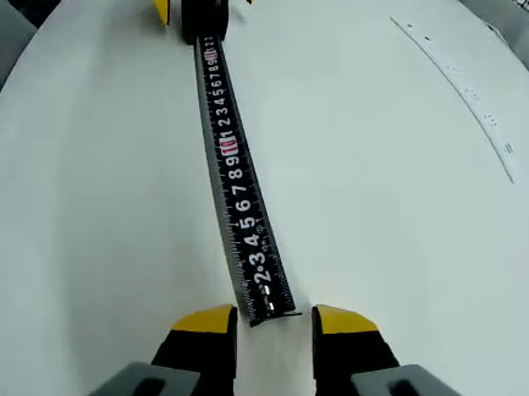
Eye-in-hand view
- Checking: how far is the tape measure seen at [254, 262] from my camera right now (cm)?
- 12.5 cm.
- Would a 1 cm slot accommodate the tape measure seen at [254, 262] widthwise? Return a boolean.
- False
